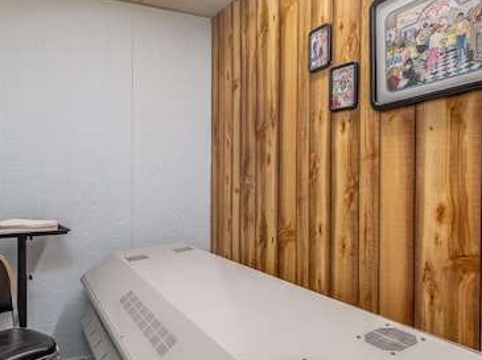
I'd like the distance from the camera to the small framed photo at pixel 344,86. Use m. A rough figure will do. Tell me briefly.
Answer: Roughly 1.7 metres from the viewpoint.
